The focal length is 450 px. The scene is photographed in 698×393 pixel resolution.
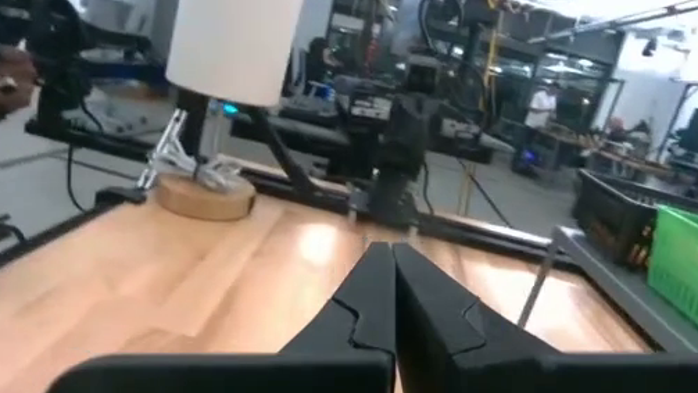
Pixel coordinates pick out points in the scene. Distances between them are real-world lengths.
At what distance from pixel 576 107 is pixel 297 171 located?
15.535ft

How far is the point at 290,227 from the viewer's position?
68.1 centimetres

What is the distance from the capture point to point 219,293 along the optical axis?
46.5 centimetres

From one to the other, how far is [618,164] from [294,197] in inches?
188.61

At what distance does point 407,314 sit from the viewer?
8.2cm

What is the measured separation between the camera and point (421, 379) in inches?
2.97

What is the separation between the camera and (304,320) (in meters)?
0.456

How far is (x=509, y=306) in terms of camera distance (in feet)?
1.981

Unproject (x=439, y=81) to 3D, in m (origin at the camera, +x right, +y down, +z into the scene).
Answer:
(0.126, -0.160, 0.619)

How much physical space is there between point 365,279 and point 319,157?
3.511 feet

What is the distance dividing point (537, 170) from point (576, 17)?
160.6 cm

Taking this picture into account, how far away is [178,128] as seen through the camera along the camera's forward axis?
0.735 m

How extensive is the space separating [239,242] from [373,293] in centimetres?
53.3

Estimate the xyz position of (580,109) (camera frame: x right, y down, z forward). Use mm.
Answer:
(2461, -929, 4690)

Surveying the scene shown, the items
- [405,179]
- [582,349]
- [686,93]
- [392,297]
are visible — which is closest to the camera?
[392,297]

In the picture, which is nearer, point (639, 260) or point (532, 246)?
point (639, 260)

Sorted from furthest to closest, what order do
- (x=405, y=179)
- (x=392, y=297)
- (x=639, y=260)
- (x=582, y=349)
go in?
(x=405, y=179), (x=582, y=349), (x=639, y=260), (x=392, y=297)

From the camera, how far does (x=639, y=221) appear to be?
327 mm

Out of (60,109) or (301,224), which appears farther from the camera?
(60,109)

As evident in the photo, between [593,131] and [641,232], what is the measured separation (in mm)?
5035

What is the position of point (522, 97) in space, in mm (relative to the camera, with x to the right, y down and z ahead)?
(1874, -1065, 4788)

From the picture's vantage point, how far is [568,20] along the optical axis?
14.863 ft
